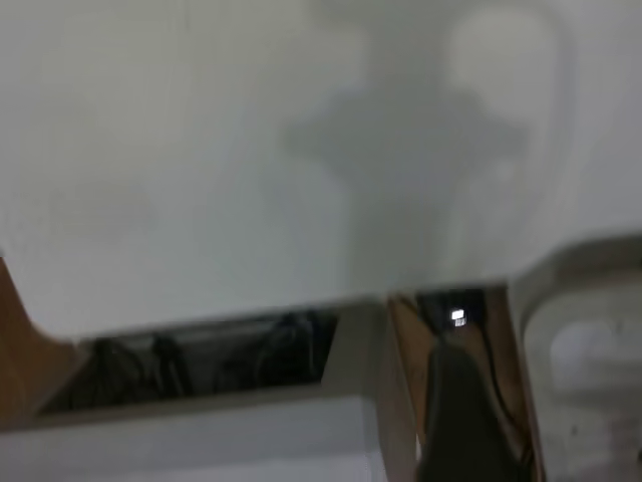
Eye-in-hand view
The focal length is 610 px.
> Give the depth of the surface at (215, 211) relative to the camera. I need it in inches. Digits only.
18.4
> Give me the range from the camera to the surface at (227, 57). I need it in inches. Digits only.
16.8
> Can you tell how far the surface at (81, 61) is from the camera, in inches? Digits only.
17.5
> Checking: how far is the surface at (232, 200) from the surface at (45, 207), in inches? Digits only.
6.0
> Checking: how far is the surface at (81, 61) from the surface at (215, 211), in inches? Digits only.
5.6
